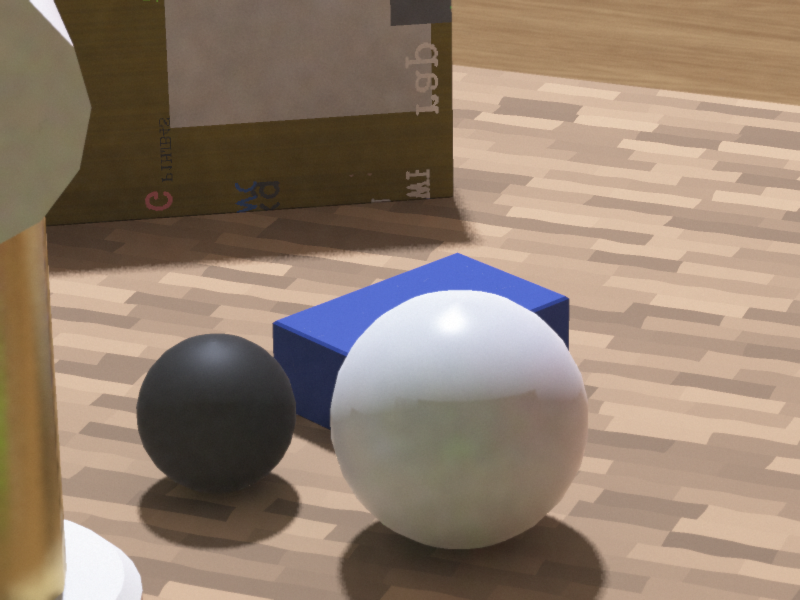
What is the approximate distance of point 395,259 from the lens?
1061 mm

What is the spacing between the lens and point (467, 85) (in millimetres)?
1204

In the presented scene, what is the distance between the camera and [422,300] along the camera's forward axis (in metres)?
0.87

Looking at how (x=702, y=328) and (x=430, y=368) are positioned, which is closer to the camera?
(x=430, y=368)

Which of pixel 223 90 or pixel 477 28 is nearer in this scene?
pixel 223 90

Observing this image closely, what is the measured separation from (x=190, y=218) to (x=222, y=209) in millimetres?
11

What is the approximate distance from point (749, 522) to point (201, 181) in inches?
10.57

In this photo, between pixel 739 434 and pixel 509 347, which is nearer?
pixel 509 347

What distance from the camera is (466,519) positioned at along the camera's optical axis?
85.5cm

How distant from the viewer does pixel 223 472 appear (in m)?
0.90

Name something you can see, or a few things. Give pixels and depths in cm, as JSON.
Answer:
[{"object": "ball", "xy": [459, 419], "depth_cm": 84.4}]

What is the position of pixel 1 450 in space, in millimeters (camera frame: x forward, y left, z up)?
(762, 89, -34)

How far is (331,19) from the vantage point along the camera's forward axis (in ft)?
3.53

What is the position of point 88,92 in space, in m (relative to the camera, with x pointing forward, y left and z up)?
(1.073, 0.098, 0.065)

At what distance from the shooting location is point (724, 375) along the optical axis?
97.8 centimetres

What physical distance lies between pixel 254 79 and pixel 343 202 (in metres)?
0.05

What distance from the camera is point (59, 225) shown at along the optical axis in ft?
3.58

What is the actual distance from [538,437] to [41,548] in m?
0.14
